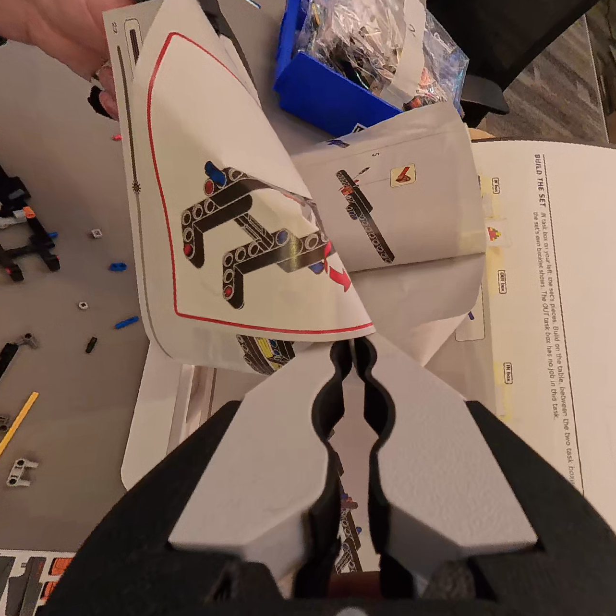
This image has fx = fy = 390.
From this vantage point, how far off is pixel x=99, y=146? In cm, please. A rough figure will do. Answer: It's 52 centimeters away.
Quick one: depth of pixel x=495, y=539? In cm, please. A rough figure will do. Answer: I'd say 6 centimeters.
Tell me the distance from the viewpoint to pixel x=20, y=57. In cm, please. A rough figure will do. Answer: Roughly 52 centimeters from the viewpoint.
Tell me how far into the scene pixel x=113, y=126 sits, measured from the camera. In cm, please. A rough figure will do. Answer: Somewhere near 53 centimeters.
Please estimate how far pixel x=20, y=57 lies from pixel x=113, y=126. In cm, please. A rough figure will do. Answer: Straight line: 10 centimeters.
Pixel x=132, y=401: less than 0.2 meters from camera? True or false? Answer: False
